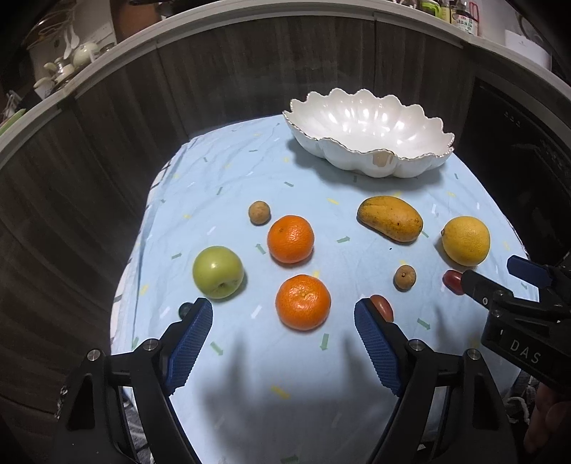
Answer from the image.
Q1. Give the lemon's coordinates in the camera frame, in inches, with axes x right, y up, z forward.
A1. (7.3, 0.3, 6.5)

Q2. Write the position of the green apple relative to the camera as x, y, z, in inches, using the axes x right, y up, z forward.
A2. (-2.2, -0.9, 7.1)

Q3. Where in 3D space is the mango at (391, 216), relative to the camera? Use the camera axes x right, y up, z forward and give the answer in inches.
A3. (4.5, 1.1, 8.2)

